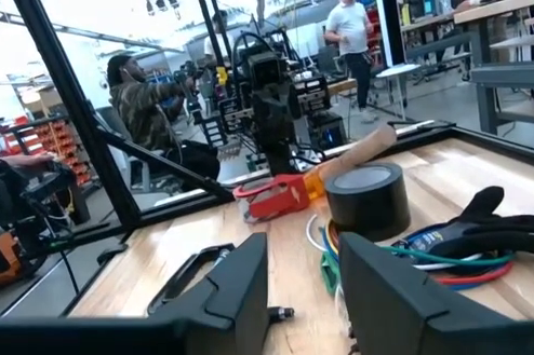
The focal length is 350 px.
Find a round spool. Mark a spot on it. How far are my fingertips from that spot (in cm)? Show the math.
Where the fingertips would meet: at (303, 251), depth ≈ 10.9 cm
Round spool: at (364, 192), depth ≈ 43.1 cm
Forward = object depth − fingertip depth = 43.1 − 10.9 = 32.2 cm
Right of the fingertips ≈ 10.8 cm
Down from the fingertips ≈ -1.8 cm
Distance = √(forward² + right² + down²) = √(32.2² + 10.8² + (-1.8)²) = 34.0 cm
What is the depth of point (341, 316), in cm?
34.7
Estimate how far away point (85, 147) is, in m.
0.724
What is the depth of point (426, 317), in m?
0.059
